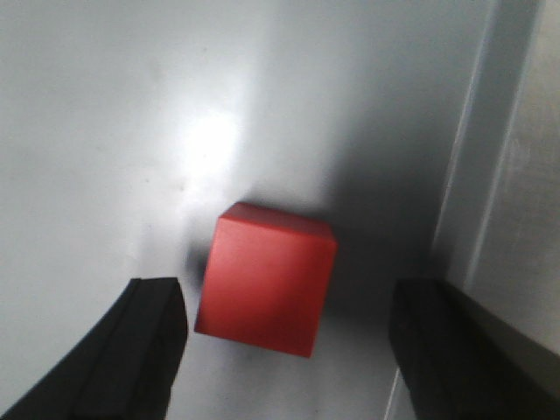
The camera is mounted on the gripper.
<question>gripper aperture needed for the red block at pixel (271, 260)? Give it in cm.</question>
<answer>Looks like 3.5 centimetres.</answer>
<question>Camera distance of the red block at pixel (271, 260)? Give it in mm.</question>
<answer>That's 127 millimetres.</answer>
